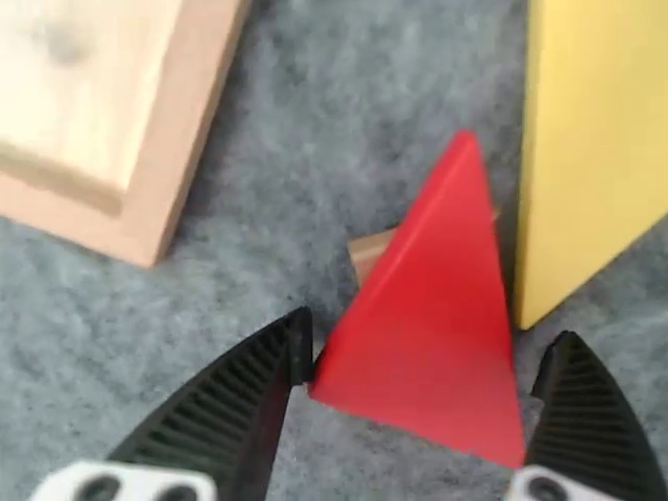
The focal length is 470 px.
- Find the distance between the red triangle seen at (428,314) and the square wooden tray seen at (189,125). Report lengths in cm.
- They're about 6.8 centimeters apart.
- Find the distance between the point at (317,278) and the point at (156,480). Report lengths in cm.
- They're about 6.4 centimeters apart.
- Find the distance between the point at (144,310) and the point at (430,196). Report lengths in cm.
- They're about 8.0 centimeters apart.
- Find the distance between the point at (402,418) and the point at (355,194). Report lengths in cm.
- They're about 5.9 centimeters apart.
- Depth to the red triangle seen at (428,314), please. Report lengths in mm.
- 110 millimeters from the camera.
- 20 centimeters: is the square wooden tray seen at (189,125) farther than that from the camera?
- nope
